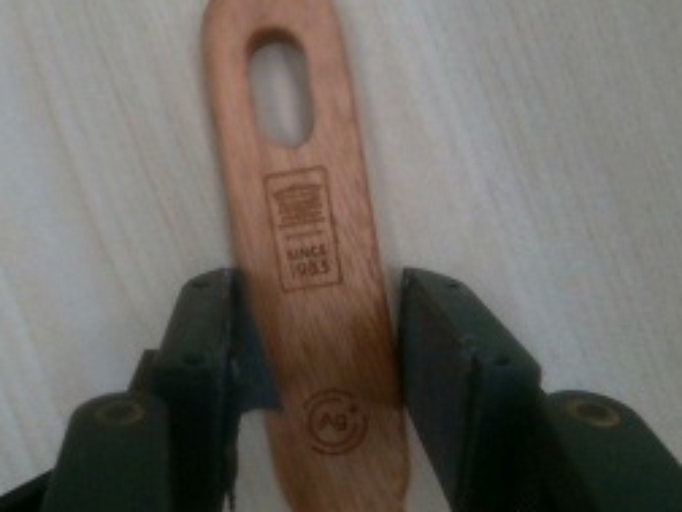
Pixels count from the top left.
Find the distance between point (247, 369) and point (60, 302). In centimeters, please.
Approximately 4.4 cm
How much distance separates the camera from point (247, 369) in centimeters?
Approximately 9.0 cm
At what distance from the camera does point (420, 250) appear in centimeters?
Approximately 11.5 cm
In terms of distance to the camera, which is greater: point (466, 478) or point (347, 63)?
Point (347, 63)
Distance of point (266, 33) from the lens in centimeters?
Approximately 10.7 cm
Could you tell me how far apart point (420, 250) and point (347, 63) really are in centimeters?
Approximately 3.7 cm
